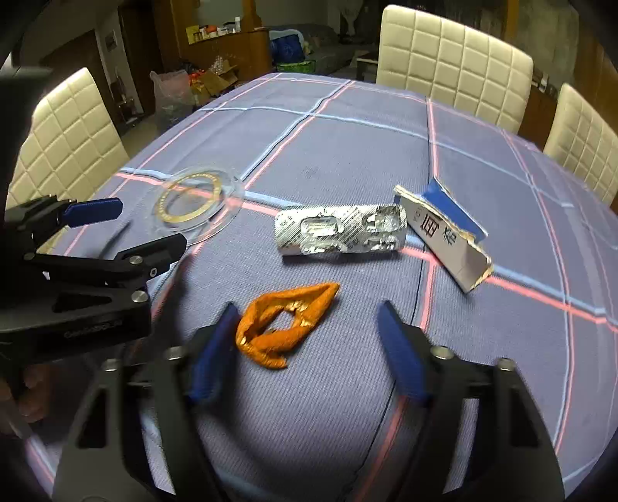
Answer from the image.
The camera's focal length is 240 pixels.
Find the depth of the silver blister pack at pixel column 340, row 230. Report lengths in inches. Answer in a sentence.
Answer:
The estimated depth of the silver blister pack at pixel column 340, row 230 from the camera is 5.1 inches.
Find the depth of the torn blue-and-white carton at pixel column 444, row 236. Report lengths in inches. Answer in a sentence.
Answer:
The estimated depth of the torn blue-and-white carton at pixel column 444, row 236 from the camera is 5.0 inches.
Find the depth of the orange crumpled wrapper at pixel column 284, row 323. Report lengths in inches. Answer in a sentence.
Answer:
The estimated depth of the orange crumpled wrapper at pixel column 284, row 323 from the camera is 4.8 inches.
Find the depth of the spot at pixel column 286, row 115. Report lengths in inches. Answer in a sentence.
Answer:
The estimated depth of the spot at pixel column 286, row 115 from the camera is 10.5 inches.
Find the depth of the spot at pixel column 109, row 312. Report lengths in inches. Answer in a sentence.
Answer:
The estimated depth of the spot at pixel column 109, row 312 from the camera is 2.4 inches.
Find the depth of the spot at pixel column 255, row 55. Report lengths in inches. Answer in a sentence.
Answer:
The estimated depth of the spot at pixel column 255, row 55 from the camera is 61.0 inches.
